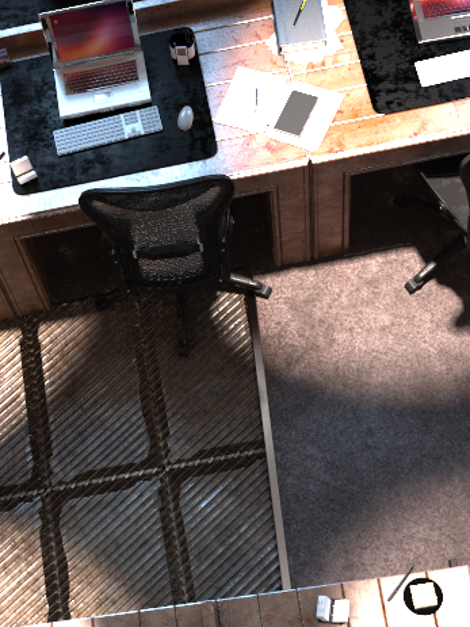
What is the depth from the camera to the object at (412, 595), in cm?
401.6
